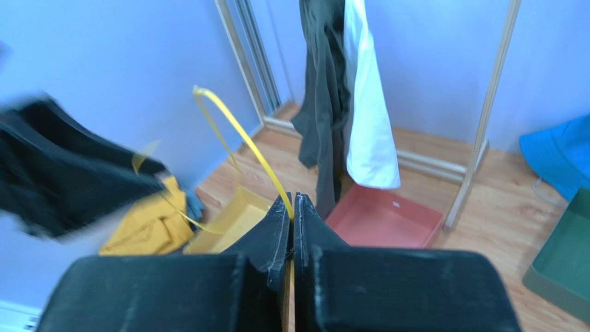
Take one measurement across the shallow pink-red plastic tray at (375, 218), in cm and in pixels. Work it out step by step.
Physical size ≈ 20.1 cm
Opposite edges: (333, 210), (438, 233)
Size in pixels = sqrt((438 - 333)^2 + (233 - 210)^2) = 107 px
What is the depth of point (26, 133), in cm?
20.0
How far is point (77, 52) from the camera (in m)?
0.60
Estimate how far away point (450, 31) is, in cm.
58.6
